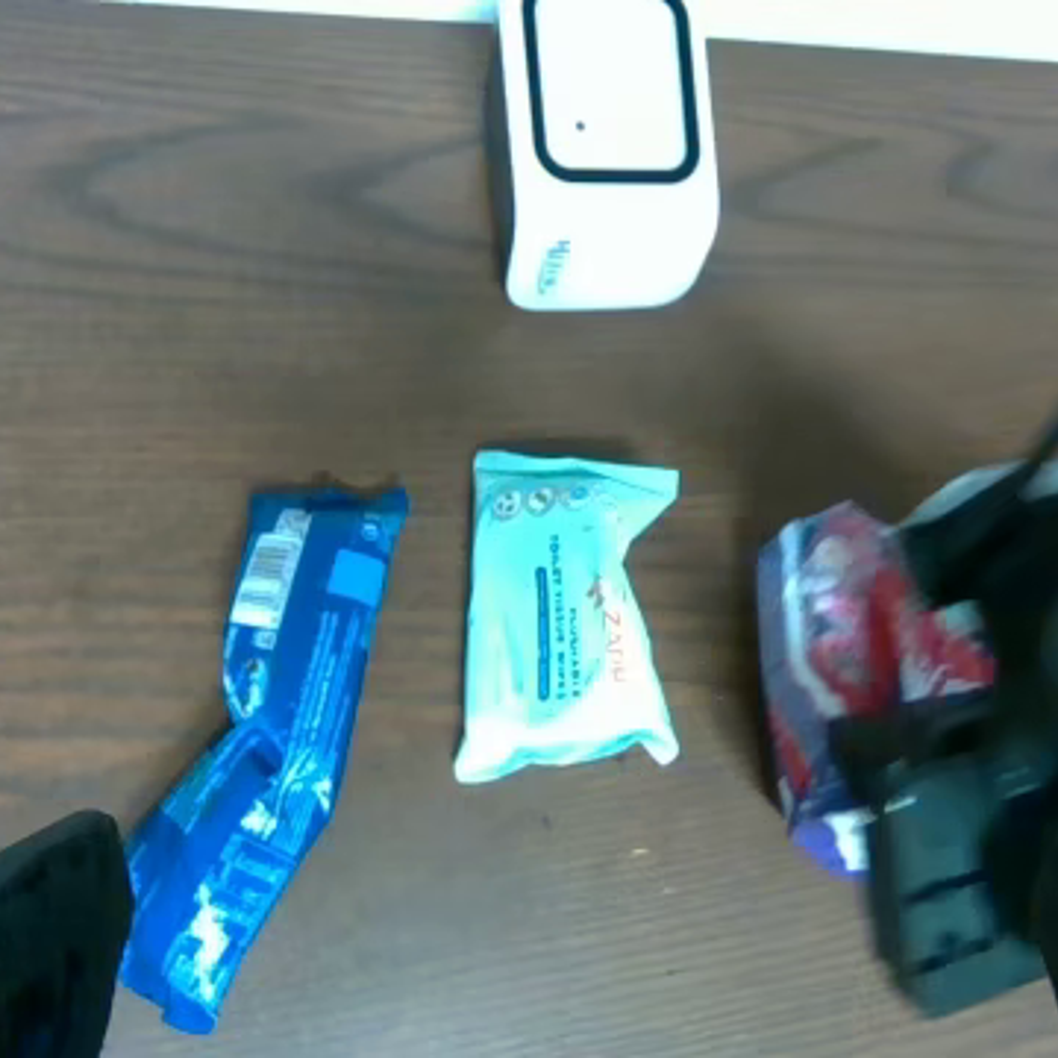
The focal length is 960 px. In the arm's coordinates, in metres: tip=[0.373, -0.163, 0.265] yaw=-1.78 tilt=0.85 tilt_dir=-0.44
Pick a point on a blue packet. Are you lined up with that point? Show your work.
Blue packet: pixel (221, 847)
Going straight down, the gripper lands at: (378, 888)
Error right in the image ≈ -0.053 m
Error up in the image ≈ 0.011 m
Image right, in the arm's axes = (cos(yaw), sin(yaw)) = (cos(-1.78), sin(-1.78)) = (-0.208, -0.978)
Image up, in the arm's axes = (-sin(yaw), cos(yaw)) = (0.978, -0.208)
Move = error right · image right + error up · image up = -0.053 · (-0.208, -0.978) + 0.011 · (0.978, -0.208) = (0.022, 0.050) m
Goal = tip + move = (0.373, -0.163) + (0.022, 0.050) = (0.395, -0.113) m
Distance to move = √(0.022² + 0.050²) = 0.055 m
Lined up (within 0.02 m)? 0.055 ≥ 0.02, so no
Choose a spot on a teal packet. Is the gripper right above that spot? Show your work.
Teal packet: pixel (565, 703)
Going straight down, the gripper lands at: (378, 888)
Error right in the image ≈ 0.058 m
Error up in the image ≈ 0.062 m
Image right, in the arm's axes = (cos(yaw), sin(yaw)) = (cos(-1.78), sin(-1.78)) = (-0.208, -0.978)
Image up, in the arm's axes = (-sin(yaw), cos(yaw)) = (0.978, -0.208)
Move = error right · image right + error up · image up = 0.058 · (-0.208, -0.978) + 0.062 · (0.978, -0.208) = (0.049, -0.070) m
Goal = tip + move = (0.373, -0.163) + (0.049, -0.070) = (0.422, -0.233) m
Distance to move = √(0.049² + (-0.070)²) = 0.085 m
Lined up (within 0.02 m)? 0.085 ≥ 0.02, so no
